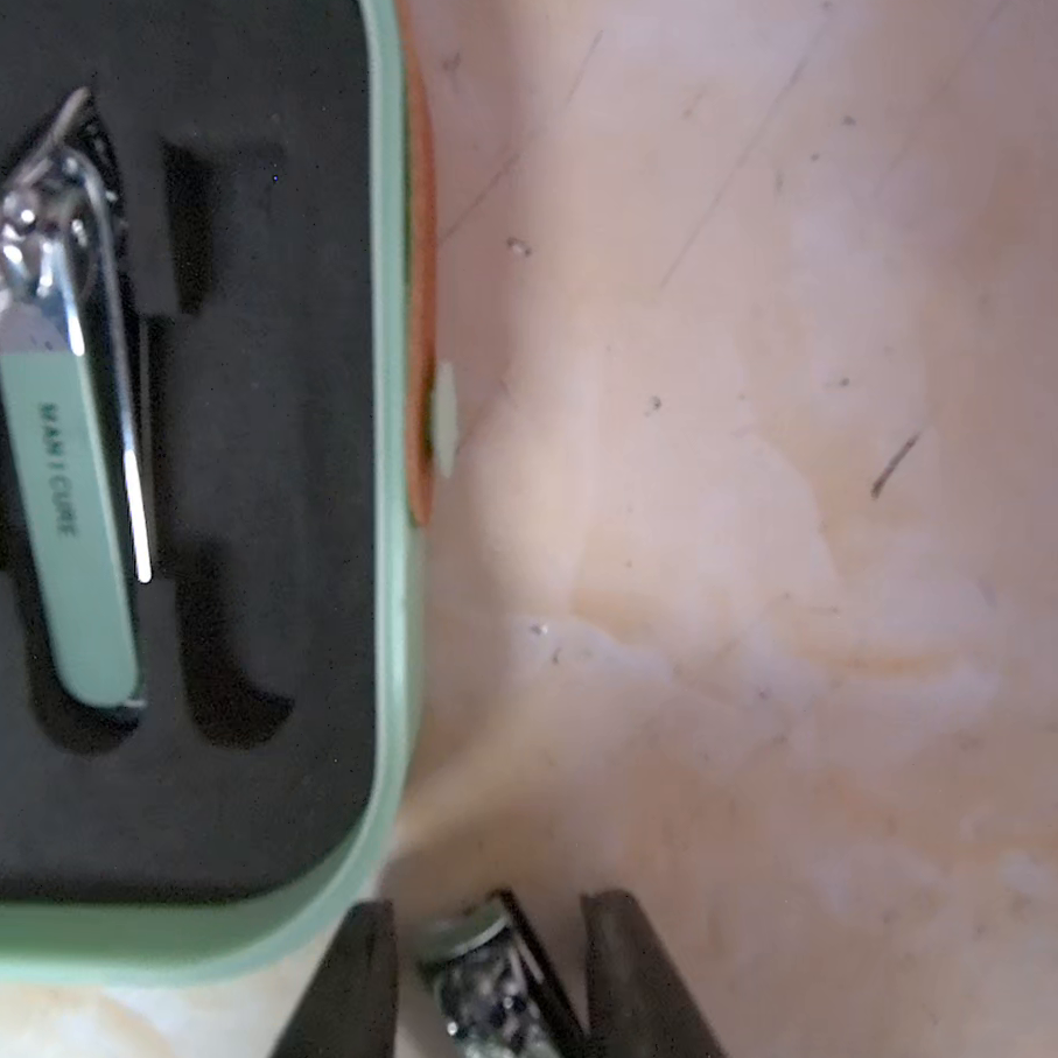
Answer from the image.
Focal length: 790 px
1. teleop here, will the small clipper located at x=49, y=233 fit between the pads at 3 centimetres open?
yep
